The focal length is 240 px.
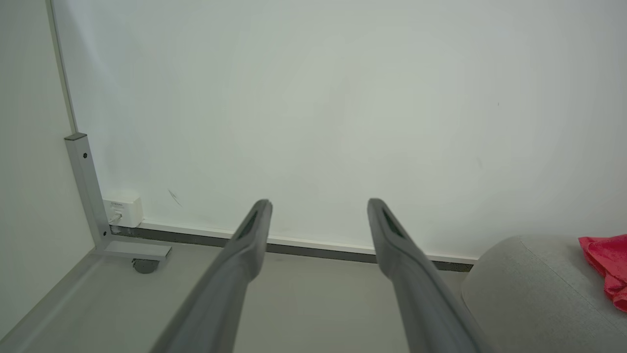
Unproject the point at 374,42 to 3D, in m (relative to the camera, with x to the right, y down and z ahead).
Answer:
(0.143, -0.348, 0.562)

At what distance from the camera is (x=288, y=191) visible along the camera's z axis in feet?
2.40

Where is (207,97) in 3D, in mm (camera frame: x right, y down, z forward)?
(-273, -232, 603)

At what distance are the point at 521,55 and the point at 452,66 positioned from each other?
18.3cm

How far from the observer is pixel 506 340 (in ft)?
1.65

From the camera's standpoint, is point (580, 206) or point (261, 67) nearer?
point (261, 67)

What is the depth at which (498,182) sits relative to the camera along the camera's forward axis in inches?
29.25

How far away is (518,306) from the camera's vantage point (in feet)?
1.61

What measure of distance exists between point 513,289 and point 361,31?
0.68 meters

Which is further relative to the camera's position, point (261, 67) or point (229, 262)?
point (261, 67)

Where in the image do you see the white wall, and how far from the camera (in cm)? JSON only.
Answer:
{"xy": [343, 97], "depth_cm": 61.6}

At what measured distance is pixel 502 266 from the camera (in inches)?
21.69

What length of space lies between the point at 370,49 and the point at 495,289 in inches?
25.50

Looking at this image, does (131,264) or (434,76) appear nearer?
(434,76)

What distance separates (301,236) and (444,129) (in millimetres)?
543

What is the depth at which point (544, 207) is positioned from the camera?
0.79 metres

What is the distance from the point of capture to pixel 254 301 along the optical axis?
656 millimetres

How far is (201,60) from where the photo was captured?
565mm
